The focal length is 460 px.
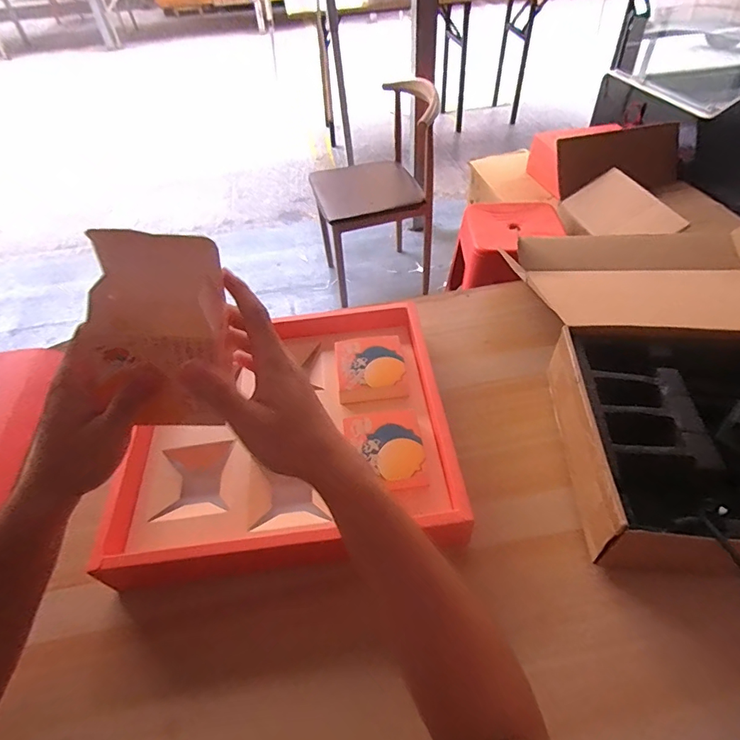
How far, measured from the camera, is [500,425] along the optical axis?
57.8 cm

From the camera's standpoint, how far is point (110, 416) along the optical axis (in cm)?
33.6

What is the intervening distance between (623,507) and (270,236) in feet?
7.25

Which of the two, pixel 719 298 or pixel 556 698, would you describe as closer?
pixel 556 698

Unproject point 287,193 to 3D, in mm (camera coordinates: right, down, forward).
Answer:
(-486, -1041, 2685)

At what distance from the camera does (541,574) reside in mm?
447

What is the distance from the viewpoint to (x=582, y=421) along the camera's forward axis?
475mm

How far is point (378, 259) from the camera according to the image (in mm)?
2063

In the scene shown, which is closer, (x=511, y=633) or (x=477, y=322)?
(x=511, y=633)

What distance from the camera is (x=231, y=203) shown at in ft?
8.65

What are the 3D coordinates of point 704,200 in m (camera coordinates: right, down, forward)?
(1.079, -0.547, 1.470)

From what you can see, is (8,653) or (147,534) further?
(147,534)

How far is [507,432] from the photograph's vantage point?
57.0cm

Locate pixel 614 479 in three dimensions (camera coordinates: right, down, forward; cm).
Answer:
(22.3, 10.0, 41.7)

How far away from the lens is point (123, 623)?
43.9 centimetres

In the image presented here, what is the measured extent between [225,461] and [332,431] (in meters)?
0.25

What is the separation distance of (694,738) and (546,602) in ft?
0.44

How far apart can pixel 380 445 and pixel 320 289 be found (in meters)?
1.63

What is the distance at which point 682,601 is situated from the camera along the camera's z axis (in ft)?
1.39

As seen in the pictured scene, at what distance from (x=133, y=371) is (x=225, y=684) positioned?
0.975 feet

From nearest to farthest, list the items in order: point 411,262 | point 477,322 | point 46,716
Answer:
point 46,716 < point 477,322 < point 411,262

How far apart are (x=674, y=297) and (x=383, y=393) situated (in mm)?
527

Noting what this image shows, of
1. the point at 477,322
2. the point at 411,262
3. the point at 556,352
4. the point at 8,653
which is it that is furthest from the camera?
the point at 411,262
